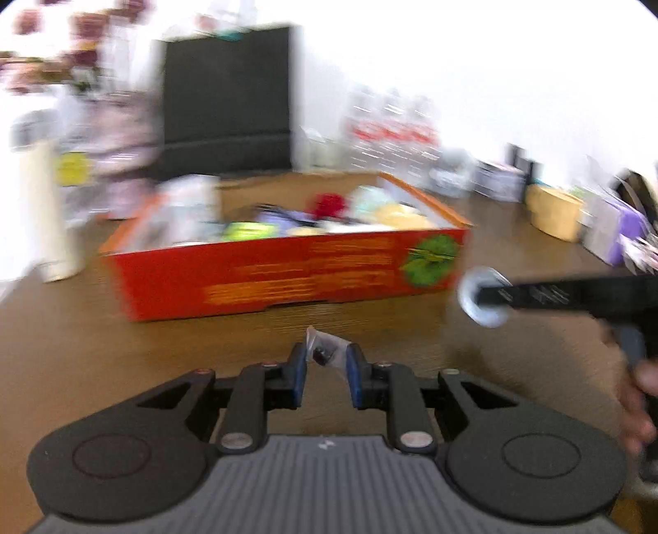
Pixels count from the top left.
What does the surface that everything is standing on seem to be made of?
Brown wood, or something wood-like

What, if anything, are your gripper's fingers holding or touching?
A small, clear, plastic-looking piece seems to be held between the fingertips.

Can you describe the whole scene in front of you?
A brown table stands against a white wall, with an open red box full of assorted small items in the middle. Behind and around it are a black bag or panel, clear plastic bottles, flowers on the left and various small objects on the right. Another black gripper-like tool, with a hand near it, reaches in from the right.

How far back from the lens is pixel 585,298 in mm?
roughly 134 millimetres

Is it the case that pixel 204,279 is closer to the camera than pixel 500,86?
yes

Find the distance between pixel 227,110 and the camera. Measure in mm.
roughly 435 millimetres

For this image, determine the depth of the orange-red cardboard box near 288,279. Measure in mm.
roughly 250 millimetres

